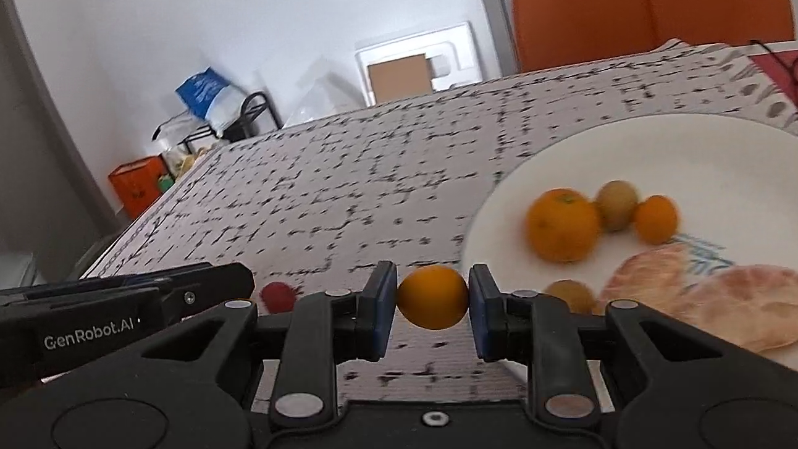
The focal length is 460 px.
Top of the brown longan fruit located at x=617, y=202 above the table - 2.7cm
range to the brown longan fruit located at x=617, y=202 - 23.1cm
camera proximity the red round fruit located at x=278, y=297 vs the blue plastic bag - the red round fruit
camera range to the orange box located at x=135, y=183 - 215.4cm
